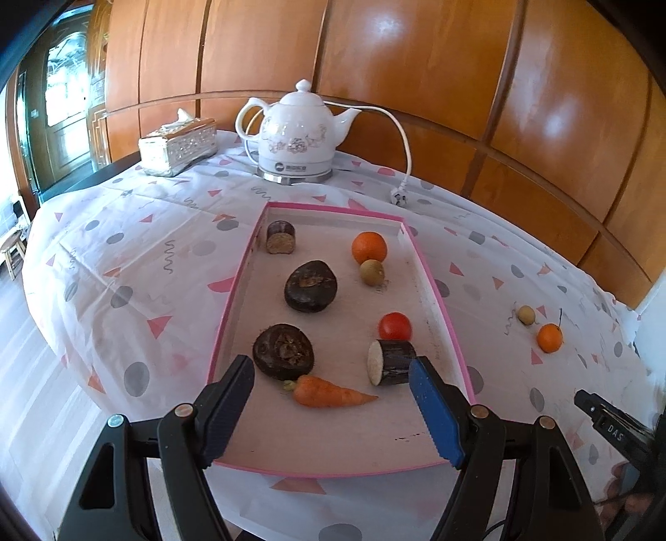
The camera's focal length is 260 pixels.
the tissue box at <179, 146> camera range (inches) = 16.1
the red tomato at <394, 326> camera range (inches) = 8.2
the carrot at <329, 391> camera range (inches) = 6.4
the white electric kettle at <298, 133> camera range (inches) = 14.7
